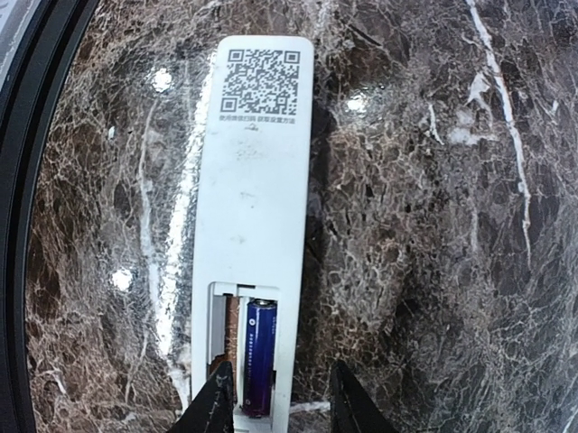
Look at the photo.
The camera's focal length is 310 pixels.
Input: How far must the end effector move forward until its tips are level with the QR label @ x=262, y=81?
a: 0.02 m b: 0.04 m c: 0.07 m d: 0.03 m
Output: b
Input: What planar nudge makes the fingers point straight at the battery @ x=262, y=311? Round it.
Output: 0.01 m to the left; 0.02 m up
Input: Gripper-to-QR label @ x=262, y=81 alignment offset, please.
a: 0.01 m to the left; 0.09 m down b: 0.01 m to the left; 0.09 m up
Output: b
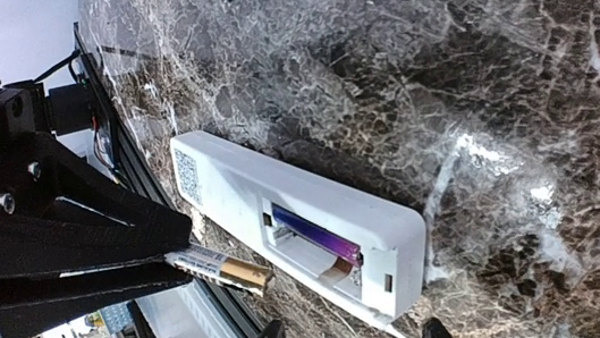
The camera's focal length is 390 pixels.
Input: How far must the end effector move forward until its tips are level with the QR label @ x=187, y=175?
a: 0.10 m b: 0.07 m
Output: a
